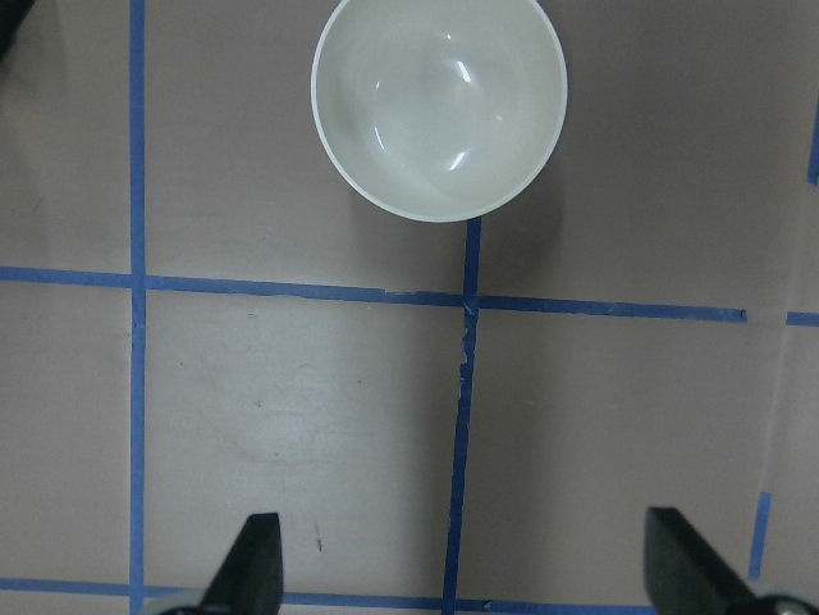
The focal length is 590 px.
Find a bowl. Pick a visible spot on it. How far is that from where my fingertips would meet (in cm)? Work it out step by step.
Where the fingertips would meet: pixel (458, 523), depth ≈ 16.0 cm
Bowl: pixel (439, 95), depth ≈ 41.3 cm
Forward = object depth − fingertip depth = 41.3 − 16.0 = 25.3 cm
Right of the fingertips ≈ 0.6 cm
Down from the fingertips ≈ -20.7 cm
Straight-line distance = √(forward² + right² + down²) = √(25.3² + 0.6² + (-20.7)²) = 32.7 cm
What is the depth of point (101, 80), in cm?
40.7
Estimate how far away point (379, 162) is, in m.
0.41
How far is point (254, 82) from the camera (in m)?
0.41
